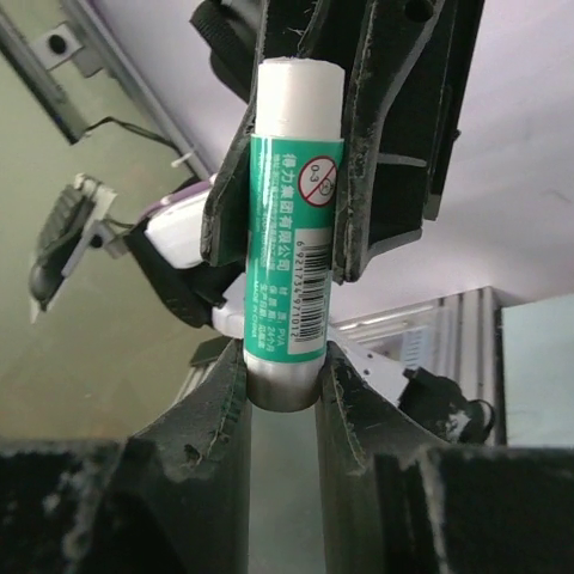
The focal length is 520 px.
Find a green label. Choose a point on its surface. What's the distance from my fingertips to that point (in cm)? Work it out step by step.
Where the fingertips would meet: pixel (286, 348), depth ≈ 14.9 cm
Green label: pixel (293, 164), depth ≈ 9.9 cm
Ahead = object depth - fingertip depth = 9.9 - 14.9 = -5.0 cm
Right of the fingertips ≈ 0.1 cm
Down from the fingertips ≈ -4.1 cm
Distance = sqrt(ahead^2 + right^2 + down^2) = sqrt((-5.0)^2 + 0.1^2 + (-4.1)^2) = 6.5 cm
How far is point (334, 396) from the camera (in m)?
0.098
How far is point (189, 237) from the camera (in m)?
0.443
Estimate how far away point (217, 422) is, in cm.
8.5
